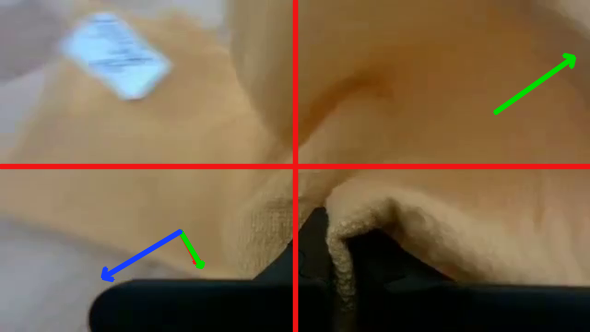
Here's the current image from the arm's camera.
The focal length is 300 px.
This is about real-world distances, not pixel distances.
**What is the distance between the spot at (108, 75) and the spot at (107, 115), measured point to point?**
1.3 inches.

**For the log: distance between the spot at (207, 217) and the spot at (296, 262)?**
4.7 inches.

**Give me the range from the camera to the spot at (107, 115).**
7.7 inches.

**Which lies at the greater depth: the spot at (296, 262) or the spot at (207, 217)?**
The spot at (207, 217).

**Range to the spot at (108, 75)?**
8.1 inches.

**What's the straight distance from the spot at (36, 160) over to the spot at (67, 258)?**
2.4 inches.

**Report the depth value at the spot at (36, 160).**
6.8 inches.

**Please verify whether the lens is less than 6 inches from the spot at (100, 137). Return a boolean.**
False

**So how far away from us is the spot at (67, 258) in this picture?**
6.3 inches.

